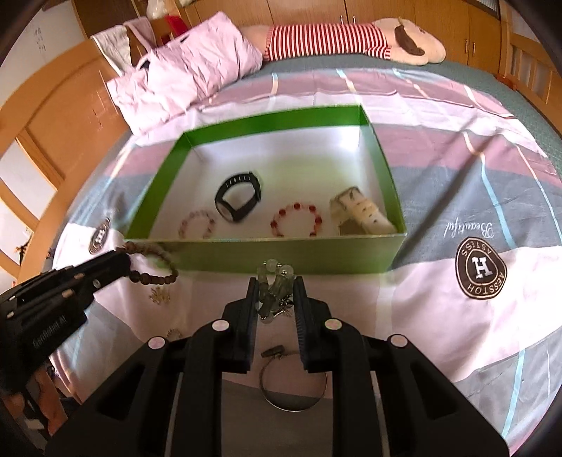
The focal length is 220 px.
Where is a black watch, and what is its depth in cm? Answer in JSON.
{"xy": [233, 214], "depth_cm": 24.9}
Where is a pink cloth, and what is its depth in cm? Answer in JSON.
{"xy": [206, 59], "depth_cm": 52.7}
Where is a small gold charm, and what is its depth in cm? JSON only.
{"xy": [158, 294], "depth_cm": 23.2}
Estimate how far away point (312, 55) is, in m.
0.697
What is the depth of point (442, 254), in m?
0.184
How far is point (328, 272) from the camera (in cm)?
19.9
